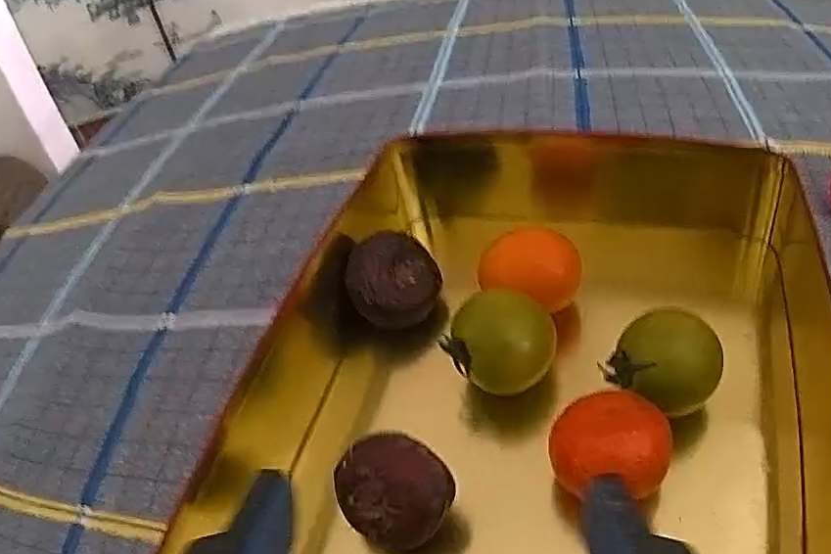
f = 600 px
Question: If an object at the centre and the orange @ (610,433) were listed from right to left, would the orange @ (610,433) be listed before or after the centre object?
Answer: before

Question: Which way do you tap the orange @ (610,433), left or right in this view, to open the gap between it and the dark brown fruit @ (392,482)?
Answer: right

